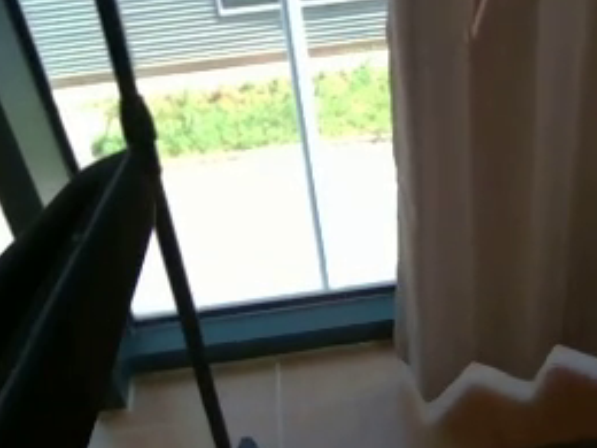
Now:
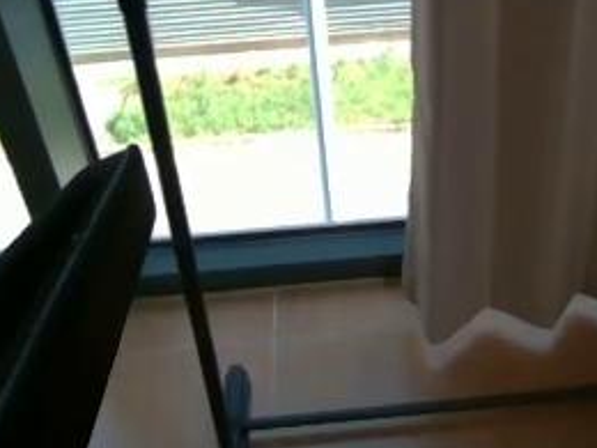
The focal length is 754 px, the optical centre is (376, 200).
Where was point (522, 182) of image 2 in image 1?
[501, 220]
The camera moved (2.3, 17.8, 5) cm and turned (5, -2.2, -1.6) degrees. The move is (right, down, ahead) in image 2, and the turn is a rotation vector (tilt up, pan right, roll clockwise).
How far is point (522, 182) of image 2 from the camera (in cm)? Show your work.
Match in image 1: (501, 220)
Lens distortion: small
Corrected for the turn = (501, 220) rotated by (-5, 2.2, 1.6) degrees = (530, 290)
Shift in y = 290 − 182 = 108 px
Pixels from centre = 290 − 200 = 90 px
Depth = (focal length × move down − pixels from centre × move ahead) ÷ shift = (754 × 17.8 − 90 × 5) ÷ 108 = (13421.2 − 450) ÷ 108 = 12971.2 ÷ 108 = 120.1 cm
